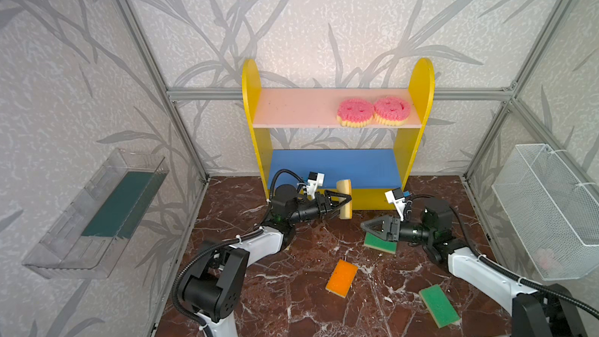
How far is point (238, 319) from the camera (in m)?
0.849
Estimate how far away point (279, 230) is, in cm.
71.2
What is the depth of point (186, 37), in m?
0.841
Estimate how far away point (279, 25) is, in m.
0.824
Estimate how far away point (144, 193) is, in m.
0.684
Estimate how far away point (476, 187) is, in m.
1.244
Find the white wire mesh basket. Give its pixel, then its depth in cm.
(570, 235), 62.5 cm
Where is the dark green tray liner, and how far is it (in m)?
(130, 200), 0.661 m
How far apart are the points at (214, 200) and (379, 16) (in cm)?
88.7
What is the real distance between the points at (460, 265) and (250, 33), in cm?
85.8
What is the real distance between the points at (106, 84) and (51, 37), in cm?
15.2
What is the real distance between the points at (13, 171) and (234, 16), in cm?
64.1
